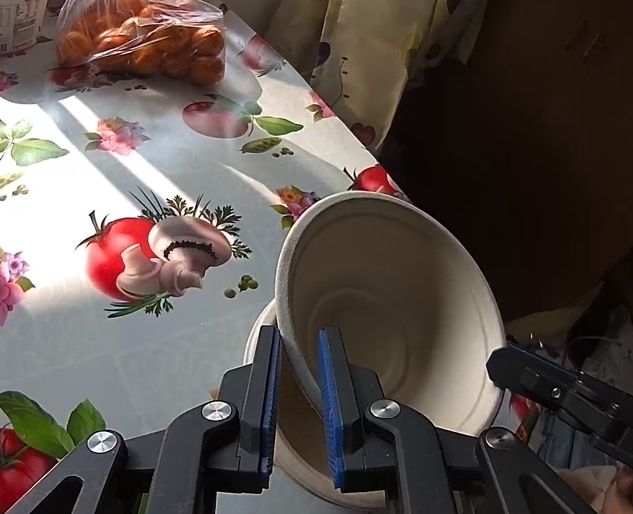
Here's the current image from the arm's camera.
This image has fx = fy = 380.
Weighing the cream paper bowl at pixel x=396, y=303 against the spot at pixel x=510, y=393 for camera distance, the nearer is the cream paper bowl at pixel x=396, y=303.
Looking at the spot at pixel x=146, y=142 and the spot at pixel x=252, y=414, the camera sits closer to the spot at pixel x=252, y=414.
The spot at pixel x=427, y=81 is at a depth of 931 mm.
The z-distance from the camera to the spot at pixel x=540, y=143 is 768 mm.
